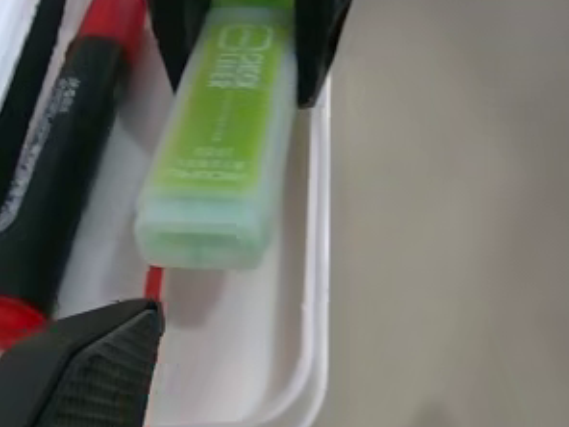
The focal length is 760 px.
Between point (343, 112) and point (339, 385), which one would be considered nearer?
point (339, 385)

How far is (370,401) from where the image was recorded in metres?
0.151

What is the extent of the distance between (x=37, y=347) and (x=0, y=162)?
5.25 inches

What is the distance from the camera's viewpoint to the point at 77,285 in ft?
0.598

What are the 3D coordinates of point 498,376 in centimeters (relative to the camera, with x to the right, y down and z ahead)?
(4.3, 3.3, 14.8)

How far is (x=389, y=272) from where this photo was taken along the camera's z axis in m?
0.171

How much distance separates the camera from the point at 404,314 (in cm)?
16.2

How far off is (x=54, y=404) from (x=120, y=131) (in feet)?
0.483

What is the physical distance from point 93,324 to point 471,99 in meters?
0.144

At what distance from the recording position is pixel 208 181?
160 millimetres

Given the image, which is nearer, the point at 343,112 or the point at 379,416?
the point at 379,416

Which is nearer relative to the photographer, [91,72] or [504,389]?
[504,389]

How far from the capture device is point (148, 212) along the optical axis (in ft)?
0.526

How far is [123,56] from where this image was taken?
221mm

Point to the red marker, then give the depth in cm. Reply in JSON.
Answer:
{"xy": [60, 156], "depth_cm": 18.9}

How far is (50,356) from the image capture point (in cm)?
7.8

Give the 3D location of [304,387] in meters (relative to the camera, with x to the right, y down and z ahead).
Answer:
(0.004, 0.034, 0.147)

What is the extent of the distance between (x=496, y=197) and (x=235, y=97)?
0.216 ft
